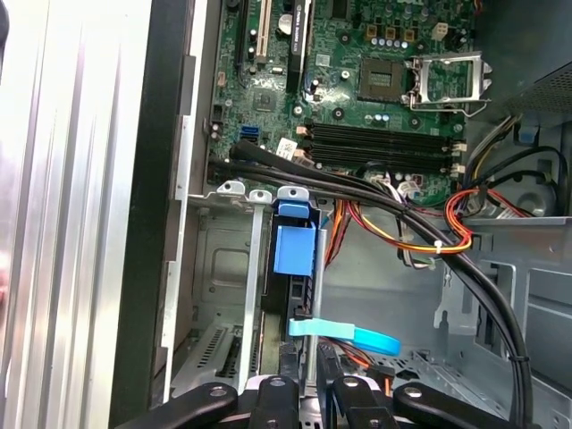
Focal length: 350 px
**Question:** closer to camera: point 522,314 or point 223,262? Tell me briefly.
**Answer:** It's point 522,314.

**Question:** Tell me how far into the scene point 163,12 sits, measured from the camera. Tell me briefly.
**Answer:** Close to 17.9 cm.

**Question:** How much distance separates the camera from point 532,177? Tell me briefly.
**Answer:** The depth is 35.6 cm.

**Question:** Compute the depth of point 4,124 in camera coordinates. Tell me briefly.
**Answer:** Approximately 34.5 cm.

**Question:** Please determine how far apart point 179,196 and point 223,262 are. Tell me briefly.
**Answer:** The distance is about 17.1 cm.

